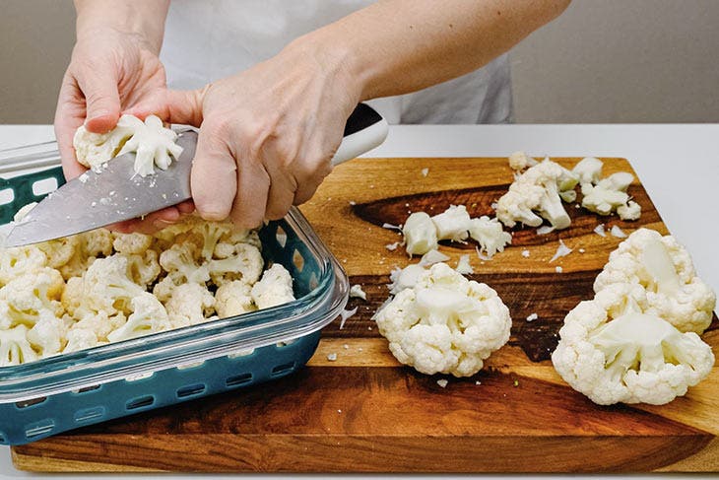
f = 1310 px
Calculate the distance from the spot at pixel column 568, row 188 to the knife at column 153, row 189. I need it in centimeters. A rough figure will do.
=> Looks like 41 centimeters.
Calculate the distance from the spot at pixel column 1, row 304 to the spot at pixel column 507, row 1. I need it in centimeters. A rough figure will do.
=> Looks like 45 centimeters.
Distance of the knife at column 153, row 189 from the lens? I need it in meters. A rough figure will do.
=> The camera is 0.93 meters from the knife at column 153, row 189.
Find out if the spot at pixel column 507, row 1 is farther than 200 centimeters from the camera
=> no
